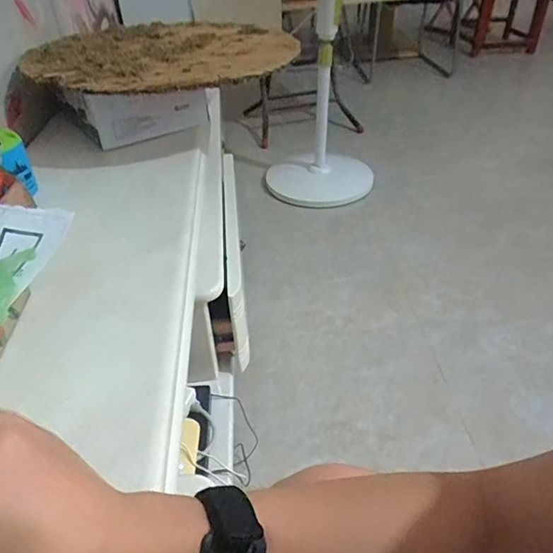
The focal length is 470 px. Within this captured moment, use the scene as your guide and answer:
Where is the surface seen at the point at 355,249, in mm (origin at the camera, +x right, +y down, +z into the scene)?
(262, -91, 1572)

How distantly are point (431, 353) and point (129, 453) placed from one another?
35.81 inches

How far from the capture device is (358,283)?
4.359 ft

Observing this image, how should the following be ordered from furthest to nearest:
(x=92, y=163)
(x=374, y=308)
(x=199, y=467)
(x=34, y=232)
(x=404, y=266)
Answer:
(x=404, y=266) > (x=374, y=308) > (x=92, y=163) > (x=199, y=467) > (x=34, y=232)

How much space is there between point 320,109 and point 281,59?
1.191m

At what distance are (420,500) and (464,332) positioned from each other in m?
0.966

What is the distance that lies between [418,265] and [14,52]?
3.724 feet

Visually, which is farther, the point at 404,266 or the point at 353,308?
the point at 404,266

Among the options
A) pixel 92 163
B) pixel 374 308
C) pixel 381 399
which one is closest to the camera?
pixel 92 163

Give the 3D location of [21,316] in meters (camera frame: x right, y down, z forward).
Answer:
(-0.274, 0.043, 0.508)

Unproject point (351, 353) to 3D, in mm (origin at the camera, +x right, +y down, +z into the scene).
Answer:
(180, 186, 1144)

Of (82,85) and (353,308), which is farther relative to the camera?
(353,308)

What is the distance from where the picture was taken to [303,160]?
1.936 metres

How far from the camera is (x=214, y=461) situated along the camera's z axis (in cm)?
73.6

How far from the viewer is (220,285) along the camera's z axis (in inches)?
31.74

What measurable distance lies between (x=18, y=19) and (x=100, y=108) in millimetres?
334

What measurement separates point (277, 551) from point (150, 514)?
0.244 feet

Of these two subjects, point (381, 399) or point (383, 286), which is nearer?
point (381, 399)

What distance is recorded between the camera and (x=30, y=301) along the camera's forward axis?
53.5cm

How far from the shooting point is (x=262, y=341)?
3.783ft

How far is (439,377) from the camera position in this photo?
42.33 inches

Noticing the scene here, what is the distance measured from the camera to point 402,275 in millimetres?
1390

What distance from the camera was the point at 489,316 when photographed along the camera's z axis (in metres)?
1.214
